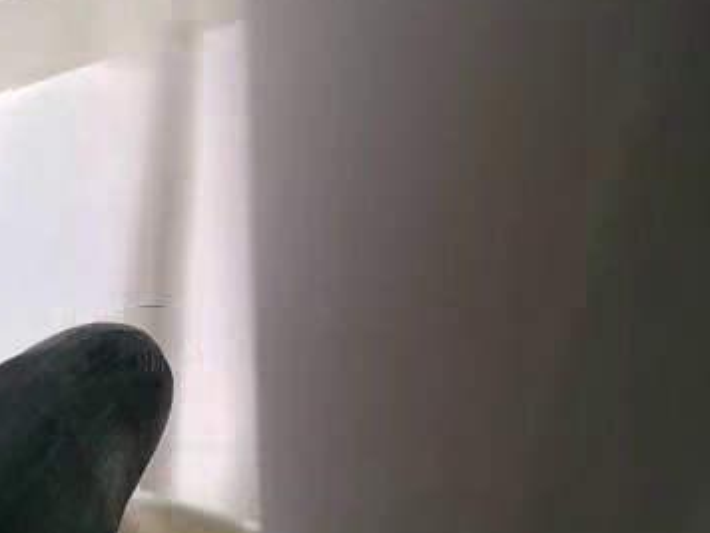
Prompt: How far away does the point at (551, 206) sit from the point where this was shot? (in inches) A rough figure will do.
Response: 2

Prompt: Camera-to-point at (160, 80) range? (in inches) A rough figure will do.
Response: 11

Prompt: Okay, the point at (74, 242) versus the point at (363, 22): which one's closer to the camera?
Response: point at (363, 22)

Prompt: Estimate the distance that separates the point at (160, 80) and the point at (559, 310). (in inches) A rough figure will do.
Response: 10

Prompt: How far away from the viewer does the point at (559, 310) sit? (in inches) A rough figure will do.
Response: 2

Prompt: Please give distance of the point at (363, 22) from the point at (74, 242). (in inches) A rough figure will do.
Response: 7

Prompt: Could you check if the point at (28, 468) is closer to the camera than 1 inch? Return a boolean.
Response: false

